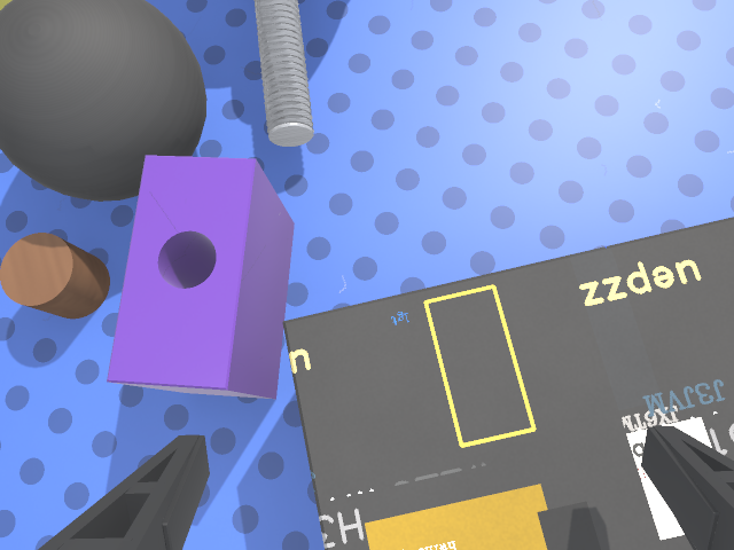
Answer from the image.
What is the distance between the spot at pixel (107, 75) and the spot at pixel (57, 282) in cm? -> 7
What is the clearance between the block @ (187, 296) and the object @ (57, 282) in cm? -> 3
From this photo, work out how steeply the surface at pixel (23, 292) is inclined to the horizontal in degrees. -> 0
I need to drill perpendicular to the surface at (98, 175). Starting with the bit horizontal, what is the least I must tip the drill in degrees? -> 13
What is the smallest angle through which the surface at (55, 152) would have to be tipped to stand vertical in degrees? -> 29
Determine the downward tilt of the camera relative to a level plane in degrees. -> 75
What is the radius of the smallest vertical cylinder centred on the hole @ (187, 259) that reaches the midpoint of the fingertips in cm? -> 8
